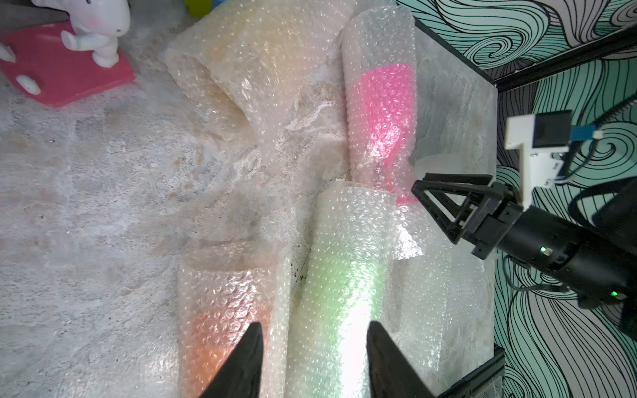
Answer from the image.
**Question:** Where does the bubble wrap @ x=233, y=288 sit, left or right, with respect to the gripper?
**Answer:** The bubble wrap @ x=233, y=288? left.

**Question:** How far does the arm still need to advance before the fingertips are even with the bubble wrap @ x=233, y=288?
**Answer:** Looks like 6.7 centimetres.

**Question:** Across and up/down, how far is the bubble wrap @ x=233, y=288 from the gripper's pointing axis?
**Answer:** Shift 6.4 centimetres to the left and 4.9 centimetres down.

